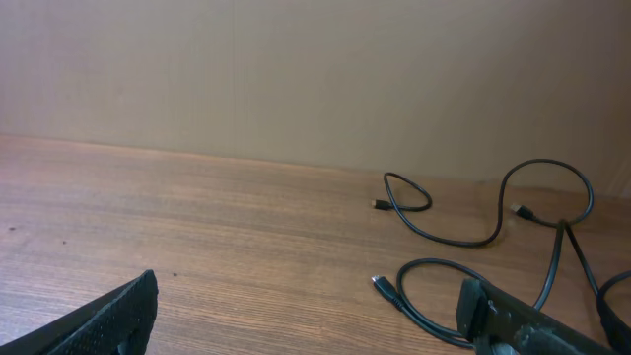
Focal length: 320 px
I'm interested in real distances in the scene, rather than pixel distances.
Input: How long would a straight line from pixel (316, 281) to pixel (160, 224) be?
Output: 23.2 centimeters
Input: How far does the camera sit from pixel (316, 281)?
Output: 35.6 centimeters
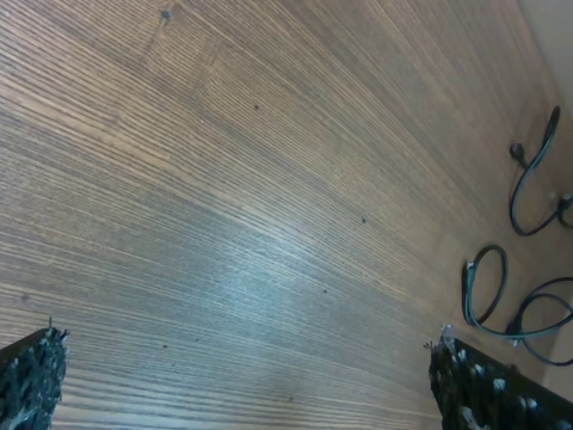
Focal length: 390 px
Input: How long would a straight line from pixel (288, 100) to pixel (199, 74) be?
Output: 7.4 centimeters
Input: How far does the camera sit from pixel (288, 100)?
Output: 29.0 centimeters
